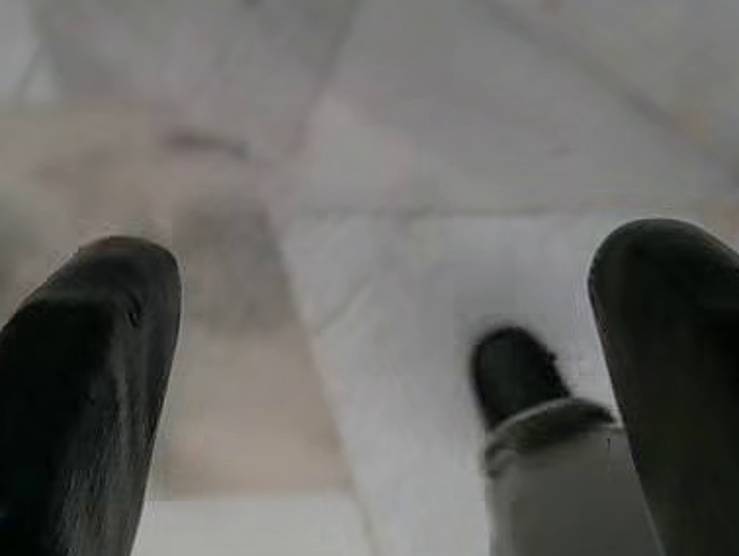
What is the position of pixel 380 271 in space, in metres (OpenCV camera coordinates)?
(0.009, -0.006, 0.646)

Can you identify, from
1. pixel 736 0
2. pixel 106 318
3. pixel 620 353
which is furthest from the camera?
pixel 736 0

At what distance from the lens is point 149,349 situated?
8.5 centimetres

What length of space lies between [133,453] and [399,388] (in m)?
0.580

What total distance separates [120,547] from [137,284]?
0.086 ft

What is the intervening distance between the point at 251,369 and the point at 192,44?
27.3 centimetres

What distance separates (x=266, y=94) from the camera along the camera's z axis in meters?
0.639

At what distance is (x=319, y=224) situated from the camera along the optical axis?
25.44 inches

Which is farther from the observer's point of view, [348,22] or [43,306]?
[348,22]

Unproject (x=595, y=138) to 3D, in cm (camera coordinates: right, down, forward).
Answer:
(17.8, -11.0, 62.5)

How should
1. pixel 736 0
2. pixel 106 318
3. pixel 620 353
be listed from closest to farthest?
pixel 106 318 < pixel 620 353 < pixel 736 0

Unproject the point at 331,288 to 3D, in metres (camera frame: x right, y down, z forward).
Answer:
(-0.031, 0.008, 0.650)

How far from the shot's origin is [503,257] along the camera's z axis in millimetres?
638

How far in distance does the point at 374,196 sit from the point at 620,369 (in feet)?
1.797

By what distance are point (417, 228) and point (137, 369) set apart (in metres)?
0.566

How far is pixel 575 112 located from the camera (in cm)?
62.4

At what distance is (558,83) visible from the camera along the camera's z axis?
2.043 feet

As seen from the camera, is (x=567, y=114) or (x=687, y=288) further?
(x=567, y=114)

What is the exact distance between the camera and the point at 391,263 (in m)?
0.645

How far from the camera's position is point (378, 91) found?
633mm

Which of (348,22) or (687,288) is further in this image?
(348,22)

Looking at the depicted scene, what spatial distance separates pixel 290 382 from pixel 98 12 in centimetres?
34.8

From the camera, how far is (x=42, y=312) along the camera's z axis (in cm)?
7.5
